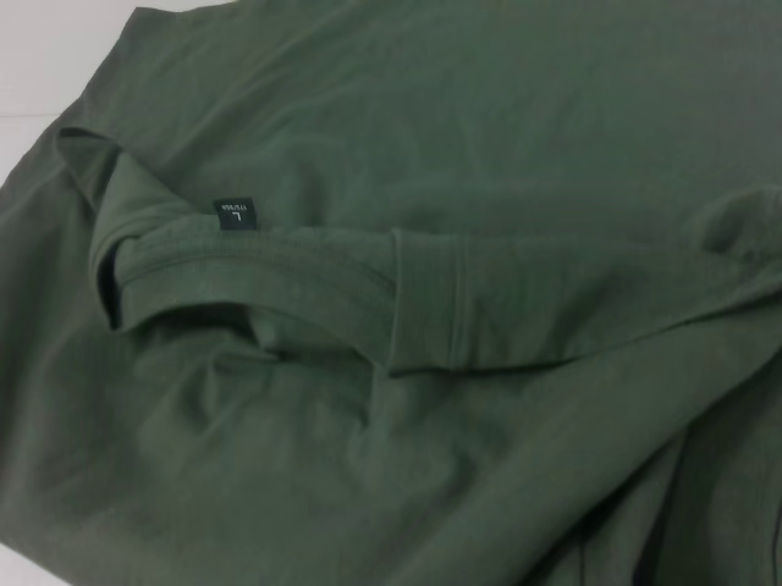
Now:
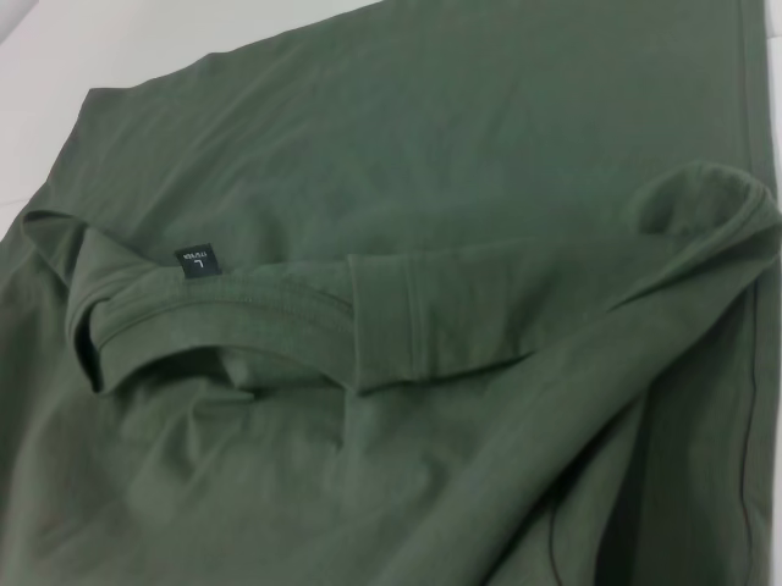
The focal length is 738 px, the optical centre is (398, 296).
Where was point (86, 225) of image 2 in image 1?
[119, 150]
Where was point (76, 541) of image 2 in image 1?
[80, 476]
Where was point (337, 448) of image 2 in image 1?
[362, 425]
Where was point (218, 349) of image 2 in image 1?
[246, 307]
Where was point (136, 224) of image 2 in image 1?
[171, 157]
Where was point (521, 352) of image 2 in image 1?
[565, 356]
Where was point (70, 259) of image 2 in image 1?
[100, 183]
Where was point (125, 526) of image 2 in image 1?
[132, 469]
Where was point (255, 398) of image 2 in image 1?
[280, 360]
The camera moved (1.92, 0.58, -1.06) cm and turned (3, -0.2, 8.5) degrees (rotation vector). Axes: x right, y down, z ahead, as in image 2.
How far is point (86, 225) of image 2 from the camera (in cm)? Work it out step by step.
Match in image 1: (119, 150)
Lens distortion: small
With the camera's turn undone = (119, 150) rotated by (-3, 0.2, -8.5) degrees = (108, 232)
Parallax in x = 108 − 86 = 22 px
Pixels from centre = 108 − 398 = -290 px
Depth = (focal length × move right − pixels from centre × move ahead) ÷ parallax = (738 × 1.92 − (-290) × (-1.06)) ÷ 22 = (1416.96 − 307.4) ÷ 22 = 1109.56 ÷ 22 = 50.4 cm
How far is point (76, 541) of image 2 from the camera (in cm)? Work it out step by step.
Match in image 1: (80, 476)
Lens distortion: small
With the camera's turn undone = (80, 476) rotated by (-3, 0.2, -8.5) degrees = (111, 563)
Parallax in x = 111 − 76 = 35 px
Pixels from centre = 111 − 398 = -287 px
Depth = (focal length × move right − pixels from centre × move ahead) ÷ parallax = (738 × 1.92 − (-287) × (-1.06)) ÷ 35 = (1416.96 − 304.22) ÷ 35 = 1112.74 ÷ 35 = 31.8 cm
